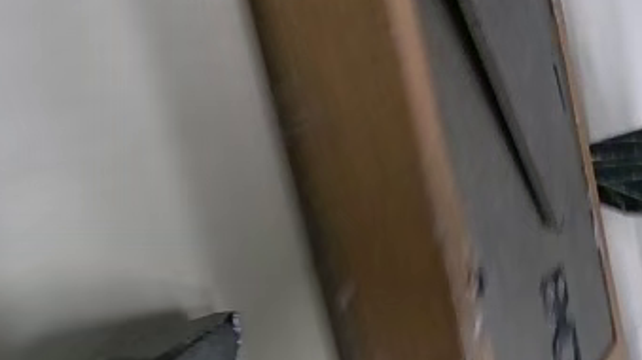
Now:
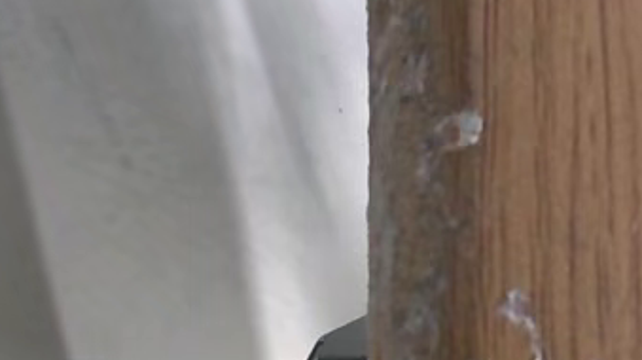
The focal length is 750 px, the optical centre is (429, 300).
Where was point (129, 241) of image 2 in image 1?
hidden
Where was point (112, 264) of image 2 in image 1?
hidden
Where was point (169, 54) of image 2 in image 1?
out of view
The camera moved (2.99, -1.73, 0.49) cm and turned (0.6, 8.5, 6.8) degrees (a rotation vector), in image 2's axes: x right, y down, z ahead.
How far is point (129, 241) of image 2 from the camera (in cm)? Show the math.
Same point in image 1: hidden, so can't triangulate
Estimated depth ≈ 15.8 cm
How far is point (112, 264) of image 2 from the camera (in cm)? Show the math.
Same point in image 1: hidden, so can't triangulate
Estimated depth ≈ 15.2 cm
